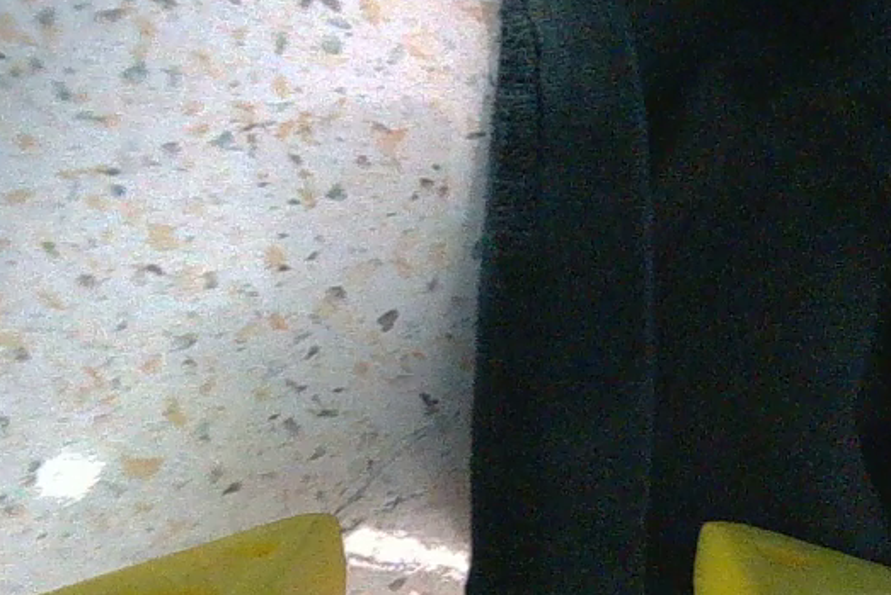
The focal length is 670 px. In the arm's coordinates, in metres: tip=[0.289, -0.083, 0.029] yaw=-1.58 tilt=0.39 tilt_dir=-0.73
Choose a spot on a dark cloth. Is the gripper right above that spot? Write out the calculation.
Dark cloth: pixel (769, 277)
Going straight down, the gripper lands at: (510, 539)
Error right in the picture ≈ 0.046 m
Error up in the picture ≈ 0.036 m
Picture right, in the arm's axes = (cos(yaw), sin(yaw)) = (cos(-1.58), sin(-1.58)) = (-0.009, -1.000)
Picture up, in the arm's axes = (-sin(yaw), cos(yaw)) = (1.000, -0.009)
Move = error right × picture right + error up × picture up = 0.046 × (-0.009, -1.000) + 0.036 × (1.000, -0.009) = (0.036, -0.046) m
New position = tip + move = (0.289, -0.083) + (0.036, -0.046) = (0.325, -0.129) m
Length of the move = √(0.036² + (-0.046)²) = 0.058 m
Lined up (within 0.02 m)? 0.058 ≥ 0.02, so no
